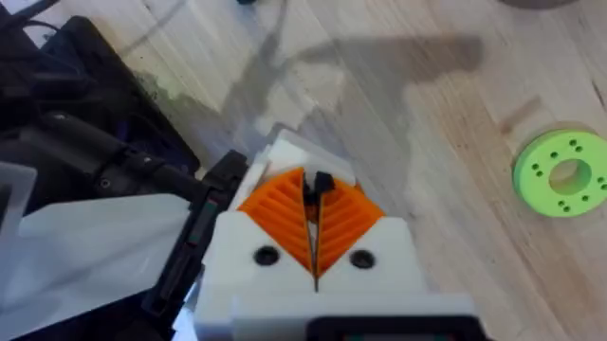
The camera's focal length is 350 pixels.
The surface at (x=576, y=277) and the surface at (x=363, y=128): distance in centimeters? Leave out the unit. 29.3
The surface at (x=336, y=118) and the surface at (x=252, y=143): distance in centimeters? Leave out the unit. 9.6
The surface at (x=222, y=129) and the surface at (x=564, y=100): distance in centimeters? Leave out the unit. 34.7
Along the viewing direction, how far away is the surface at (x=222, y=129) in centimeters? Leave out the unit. 38.3
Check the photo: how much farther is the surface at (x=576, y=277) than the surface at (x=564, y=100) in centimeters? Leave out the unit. 5.3
